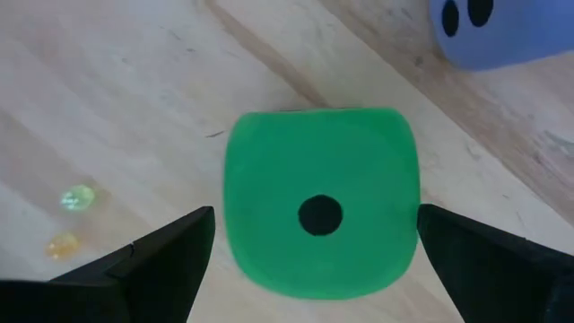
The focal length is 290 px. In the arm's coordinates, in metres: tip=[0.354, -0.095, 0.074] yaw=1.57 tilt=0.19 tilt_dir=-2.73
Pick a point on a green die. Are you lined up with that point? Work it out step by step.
Green die: pixel (320, 211)
Spot straight below the gripper: (316, 212)
Error right in the picture ≈ 0.001 m
Error up in the picture ≈ 0.001 m
Picture right, in the arm's axes = (cos(yaw), sin(yaw)) = (cos(1.57), sin(1.57)) = (0.001, 1.000)
Picture up, in the arm's axes = (-sin(yaw), cos(yaw)) = (-1.000, 0.001)
Move = error right × picture right + error up × picture up = 0.001 × (0.001, 1.000) + 0.001 × (-1.000, 0.001) = (-0.001, 0.001) m
Goal = tip + move = (0.354, -0.095) + (-0.001, 0.001) = (0.353, -0.094) m
Length of the move = √((-0.001)² + 0.001²) = 0.001 m
Lined up (within 0.02 m)? 0.001 < 0.02, so yes
